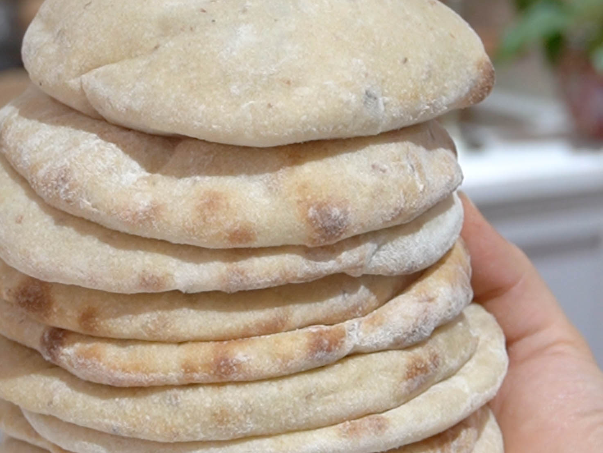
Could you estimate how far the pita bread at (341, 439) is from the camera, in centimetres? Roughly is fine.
53

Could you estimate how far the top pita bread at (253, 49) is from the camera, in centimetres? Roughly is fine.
52

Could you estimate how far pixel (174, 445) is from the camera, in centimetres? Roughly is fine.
53

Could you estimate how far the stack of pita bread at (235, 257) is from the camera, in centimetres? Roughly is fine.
52

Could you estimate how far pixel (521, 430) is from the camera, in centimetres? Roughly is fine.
64

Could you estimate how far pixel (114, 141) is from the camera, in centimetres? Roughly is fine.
53

